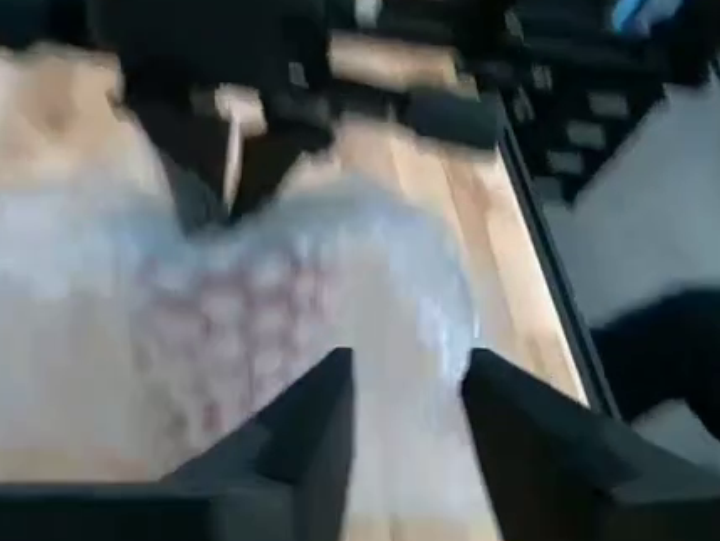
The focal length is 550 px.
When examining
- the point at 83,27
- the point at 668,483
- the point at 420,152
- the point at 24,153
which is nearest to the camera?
the point at 668,483

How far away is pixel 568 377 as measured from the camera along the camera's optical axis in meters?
0.348

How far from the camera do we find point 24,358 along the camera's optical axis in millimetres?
271

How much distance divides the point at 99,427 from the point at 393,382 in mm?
155

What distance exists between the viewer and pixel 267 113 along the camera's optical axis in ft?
0.651

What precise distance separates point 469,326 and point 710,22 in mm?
396

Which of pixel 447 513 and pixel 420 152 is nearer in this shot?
pixel 447 513

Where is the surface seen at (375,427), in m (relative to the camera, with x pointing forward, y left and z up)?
(0.295, -0.008, -0.086)

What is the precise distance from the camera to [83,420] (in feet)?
0.853

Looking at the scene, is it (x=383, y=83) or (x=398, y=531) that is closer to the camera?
(x=383, y=83)

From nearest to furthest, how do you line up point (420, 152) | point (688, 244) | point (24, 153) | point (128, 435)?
1. point (128, 435)
2. point (24, 153)
3. point (420, 152)
4. point (688, 244)

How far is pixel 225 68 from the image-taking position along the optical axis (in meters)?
0.183

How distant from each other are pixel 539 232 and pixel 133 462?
1.060 feet

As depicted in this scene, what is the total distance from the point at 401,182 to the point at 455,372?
15.9 centimetres

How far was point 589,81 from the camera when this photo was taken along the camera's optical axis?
0.524 m

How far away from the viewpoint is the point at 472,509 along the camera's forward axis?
0.281m

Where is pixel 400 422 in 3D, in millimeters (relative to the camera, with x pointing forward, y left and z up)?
(300, -22, -84)

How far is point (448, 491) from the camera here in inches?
11.18

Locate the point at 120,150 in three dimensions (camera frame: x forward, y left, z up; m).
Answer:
(0.367, 0.161, 0.080)

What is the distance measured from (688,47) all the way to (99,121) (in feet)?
1.729

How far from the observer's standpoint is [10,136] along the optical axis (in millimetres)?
351

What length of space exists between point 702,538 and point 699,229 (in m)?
1.925

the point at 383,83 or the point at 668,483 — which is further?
the point at 383,83
